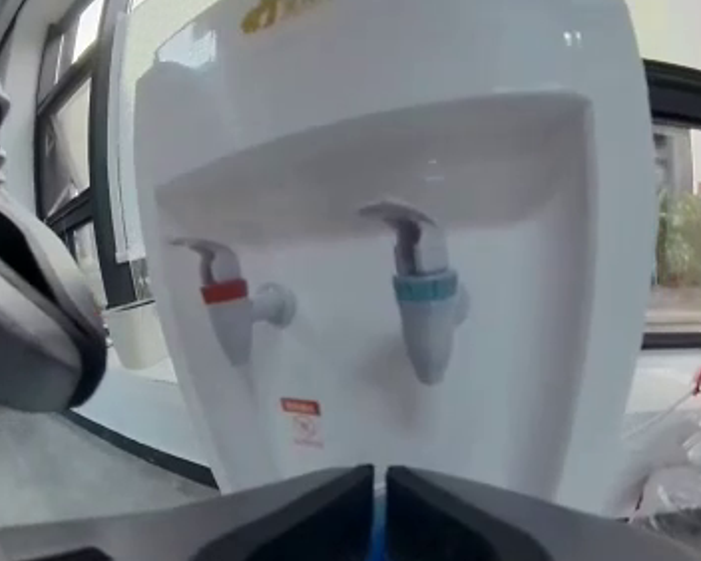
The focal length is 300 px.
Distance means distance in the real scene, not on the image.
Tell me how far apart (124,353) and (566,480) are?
1.160 metres

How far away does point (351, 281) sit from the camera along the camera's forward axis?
17.3 cm

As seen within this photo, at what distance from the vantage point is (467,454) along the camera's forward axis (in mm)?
163

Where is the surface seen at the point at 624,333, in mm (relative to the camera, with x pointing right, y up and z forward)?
(118, -20, 98)

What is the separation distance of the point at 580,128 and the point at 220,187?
0.620 ft

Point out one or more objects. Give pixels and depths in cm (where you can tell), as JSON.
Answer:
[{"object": "red tap", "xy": [224, 295], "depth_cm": 15.5}, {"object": "dispenser", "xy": [399, 106], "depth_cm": 11.7}, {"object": "blue tap", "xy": [421, 303], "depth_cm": 11.3}, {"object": "cup", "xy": [373, 560]}]

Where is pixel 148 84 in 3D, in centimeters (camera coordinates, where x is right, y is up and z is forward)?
(-14.4, 14.1, 17.9)

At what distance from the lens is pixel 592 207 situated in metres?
0.098

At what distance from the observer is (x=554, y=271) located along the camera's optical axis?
117 millimetres

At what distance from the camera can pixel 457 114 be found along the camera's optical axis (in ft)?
0.368

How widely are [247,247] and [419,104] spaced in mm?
137

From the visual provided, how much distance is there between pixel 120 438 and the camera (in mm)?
1030

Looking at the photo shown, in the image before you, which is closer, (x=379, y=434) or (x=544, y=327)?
(x=544, y=327)

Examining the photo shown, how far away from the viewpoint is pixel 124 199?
4.014 feet

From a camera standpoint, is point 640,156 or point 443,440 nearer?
point 640,156

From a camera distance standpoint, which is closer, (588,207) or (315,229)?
(588,207)

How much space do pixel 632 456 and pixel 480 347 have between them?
0.565m

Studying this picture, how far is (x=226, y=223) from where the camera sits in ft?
0.651
